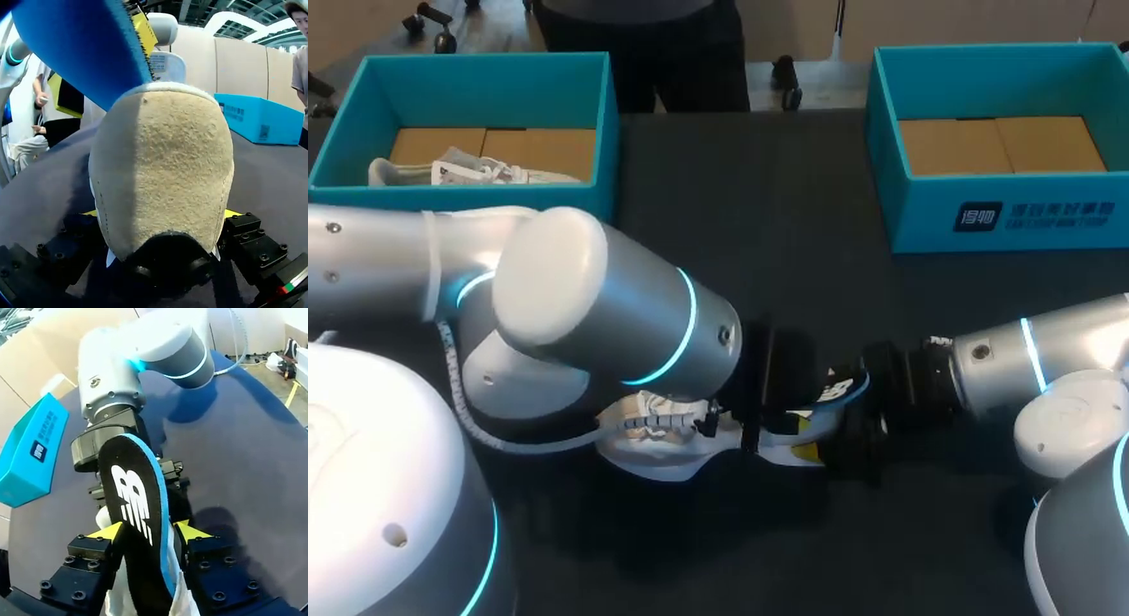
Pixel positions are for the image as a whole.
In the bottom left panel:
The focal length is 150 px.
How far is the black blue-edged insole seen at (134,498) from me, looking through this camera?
~9.8 cm
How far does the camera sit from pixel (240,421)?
~26.4 cm
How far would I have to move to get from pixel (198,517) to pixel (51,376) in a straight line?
~255.7 cm
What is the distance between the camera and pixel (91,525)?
~25.9 cm
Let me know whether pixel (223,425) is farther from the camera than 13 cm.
Yes
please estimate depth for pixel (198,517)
~20.8 cm
